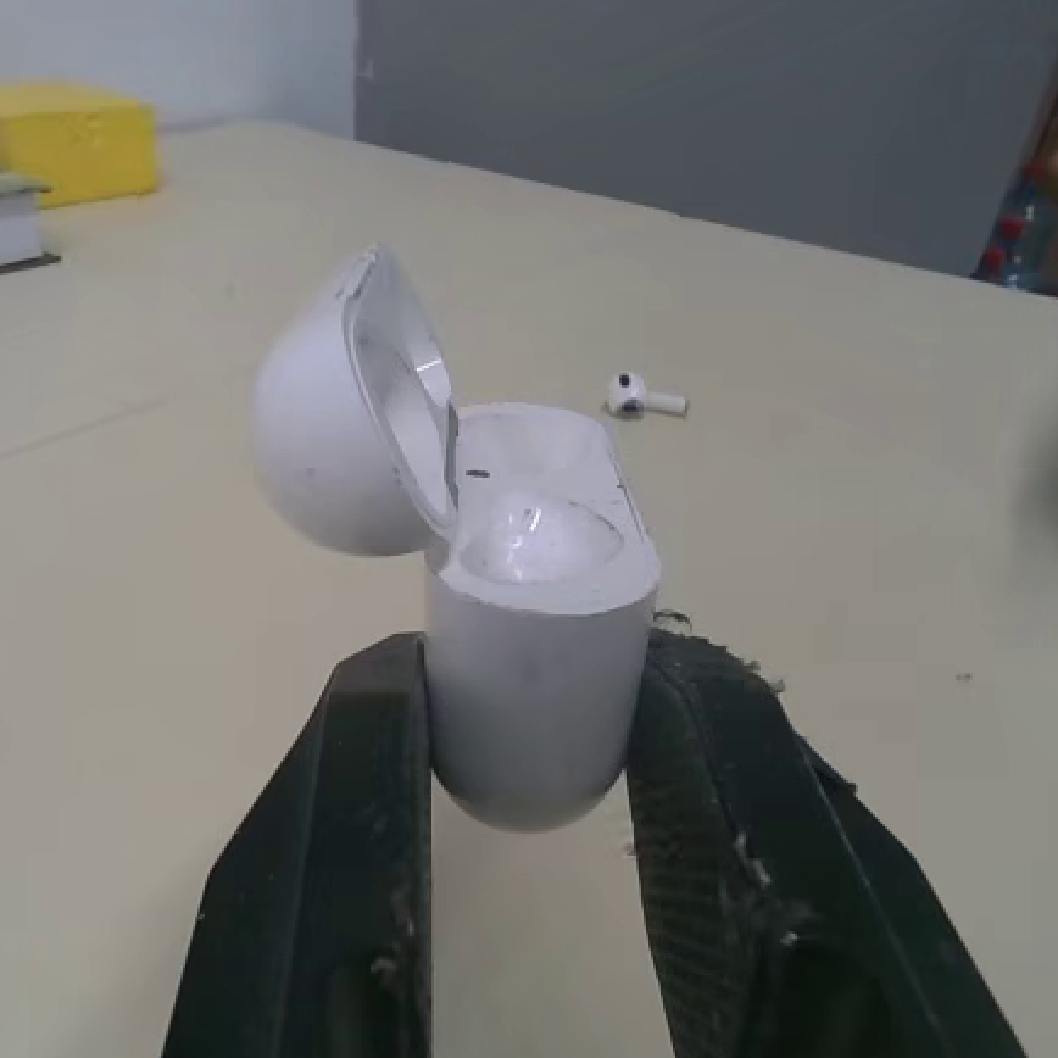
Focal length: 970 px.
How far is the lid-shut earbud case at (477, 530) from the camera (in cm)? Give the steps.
Actual size ≈ 5.0 cm
Opposite edges: (327, 283), (621, 767)
Size in the image = √((621 − 327)² + (767 − 283)²) = 566 px
Depth = focal length × actual size ÷ size in the image = 970 × 5.0 ÷ 566 = 8.6 cm
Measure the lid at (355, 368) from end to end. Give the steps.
Actual size ≈ 2.7 cm
Opposite edges: (355, 257), (355, 552)
Size in the image = 552 − 257 = 295 px
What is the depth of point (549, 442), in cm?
9.8
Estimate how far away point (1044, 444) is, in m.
0.37
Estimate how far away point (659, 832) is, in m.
0.08
